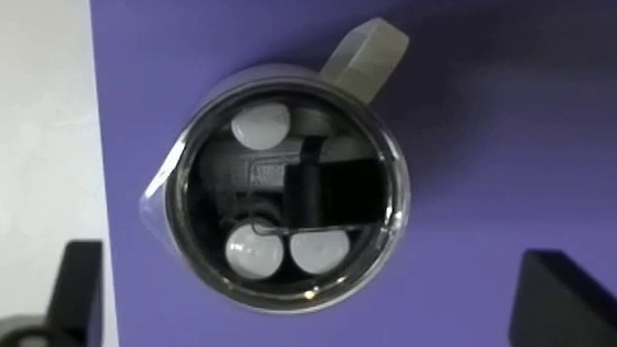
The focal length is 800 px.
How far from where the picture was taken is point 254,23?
0.371 metres

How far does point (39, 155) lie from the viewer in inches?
14.74

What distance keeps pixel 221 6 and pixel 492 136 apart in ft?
0.453

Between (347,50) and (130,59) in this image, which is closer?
(347,50)

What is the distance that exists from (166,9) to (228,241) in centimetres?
13.0

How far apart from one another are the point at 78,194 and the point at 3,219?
0.040 metres

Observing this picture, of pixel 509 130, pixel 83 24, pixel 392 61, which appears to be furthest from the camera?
pixel 509 130

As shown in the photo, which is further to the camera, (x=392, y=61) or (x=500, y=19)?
(x=500, y=19)

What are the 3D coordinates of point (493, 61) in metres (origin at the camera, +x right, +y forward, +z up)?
(0.081, 0.383, 0.050)

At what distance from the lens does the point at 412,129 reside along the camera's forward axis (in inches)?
15.20

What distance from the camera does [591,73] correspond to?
38.7 cm

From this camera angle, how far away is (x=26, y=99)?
369mm

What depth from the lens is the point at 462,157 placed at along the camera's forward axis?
390 millimetres

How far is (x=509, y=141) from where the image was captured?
390 mm

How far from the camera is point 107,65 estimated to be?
36.9 centimetres

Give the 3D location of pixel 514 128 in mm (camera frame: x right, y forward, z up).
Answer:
(92, 389, 20)

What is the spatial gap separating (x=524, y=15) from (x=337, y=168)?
0.138 meters

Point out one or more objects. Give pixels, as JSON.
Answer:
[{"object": "clear lid", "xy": [289, 186]}]
